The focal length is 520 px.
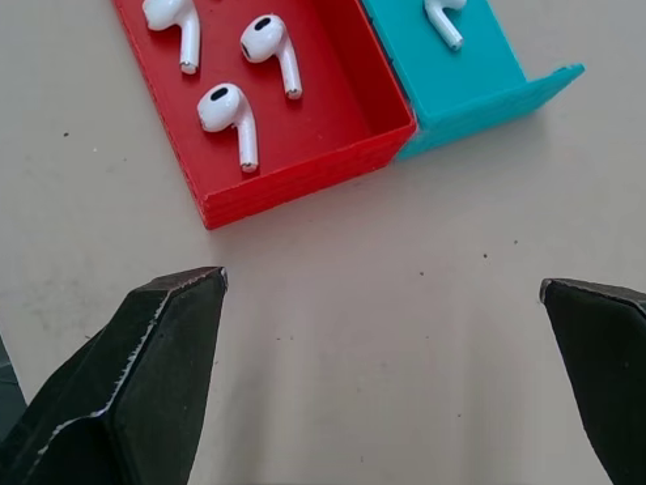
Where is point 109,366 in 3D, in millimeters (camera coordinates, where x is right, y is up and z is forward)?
(-26, -15, 63)

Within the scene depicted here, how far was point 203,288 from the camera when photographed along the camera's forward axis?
0.292 feet

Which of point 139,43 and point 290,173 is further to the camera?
point 139,43

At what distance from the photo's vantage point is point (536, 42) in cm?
22.1

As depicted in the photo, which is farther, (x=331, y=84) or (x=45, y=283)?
(x=331, y=84)

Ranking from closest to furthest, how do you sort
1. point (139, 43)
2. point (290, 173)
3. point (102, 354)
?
point (102, 354) < point (290, 173) < point (139, 43)

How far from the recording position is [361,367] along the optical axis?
174 millimetres

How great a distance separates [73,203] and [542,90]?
169 millimetres

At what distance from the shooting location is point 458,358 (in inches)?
7.10

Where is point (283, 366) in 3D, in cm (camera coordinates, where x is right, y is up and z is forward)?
(-1.3, -4.1, 17.0)

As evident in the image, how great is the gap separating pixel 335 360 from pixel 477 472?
0.204ft

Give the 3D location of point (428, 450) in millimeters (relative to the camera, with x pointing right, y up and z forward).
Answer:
(36, -70, 171)

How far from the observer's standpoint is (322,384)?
17.1cm

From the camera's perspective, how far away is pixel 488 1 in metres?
0.221

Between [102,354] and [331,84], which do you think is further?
[331,84]

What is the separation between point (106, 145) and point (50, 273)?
0.047m

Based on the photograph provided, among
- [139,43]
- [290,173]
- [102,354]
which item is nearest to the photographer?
[102,354]

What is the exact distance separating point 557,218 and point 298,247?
0.343 ft

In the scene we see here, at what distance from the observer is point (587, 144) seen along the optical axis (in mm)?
213

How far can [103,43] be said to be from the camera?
0.618 ft

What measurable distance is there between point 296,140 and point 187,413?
126 mm

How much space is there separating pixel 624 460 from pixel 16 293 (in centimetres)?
16.7

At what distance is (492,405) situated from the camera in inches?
6.99
